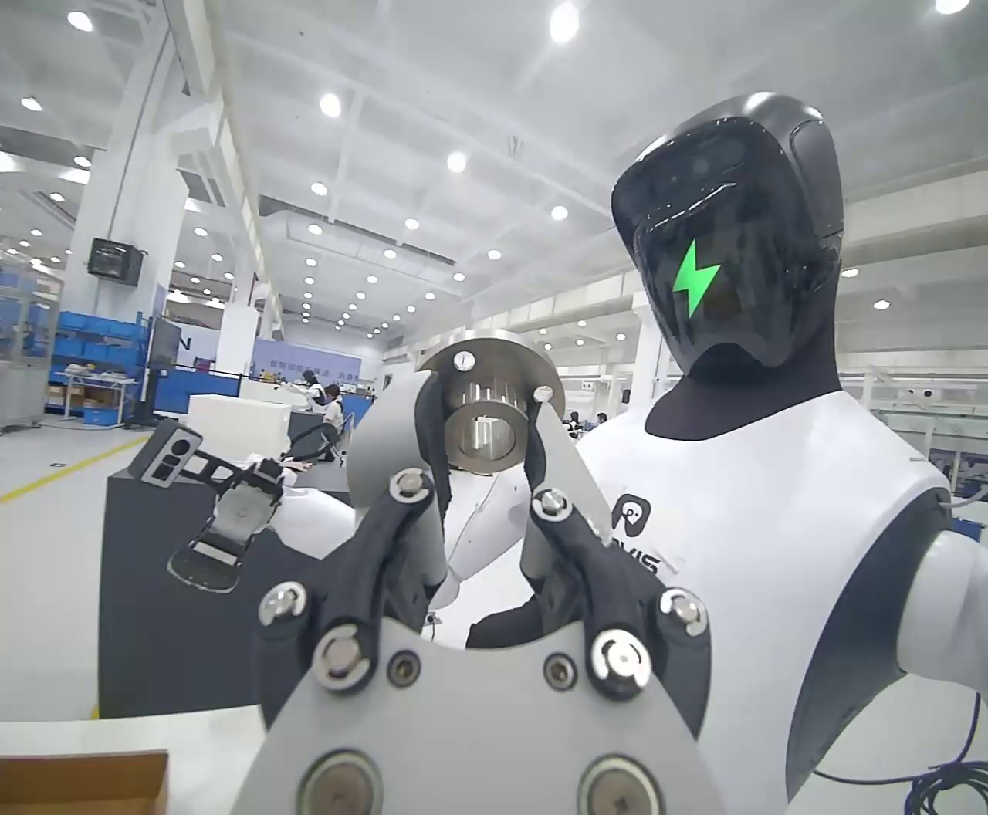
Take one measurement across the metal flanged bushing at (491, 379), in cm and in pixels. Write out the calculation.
Physical span ≈ 5.0 cm
Endpoints: (475, 330), (518, 462)
Apparent span = √((518 − 475)² + (462 − 330)²) = 139 px
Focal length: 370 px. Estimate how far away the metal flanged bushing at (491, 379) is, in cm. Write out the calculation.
Depth = focal length × physical span / apparent span = 370 × 5.0 / 139 = 13.3 cm
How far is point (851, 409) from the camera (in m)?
0.276
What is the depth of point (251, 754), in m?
0.491
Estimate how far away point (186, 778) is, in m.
0.431
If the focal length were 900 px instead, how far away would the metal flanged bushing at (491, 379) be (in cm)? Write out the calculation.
Depth = focal length × physical span / apparent span = 900 × 5.0 / 139 = 32.4 cm
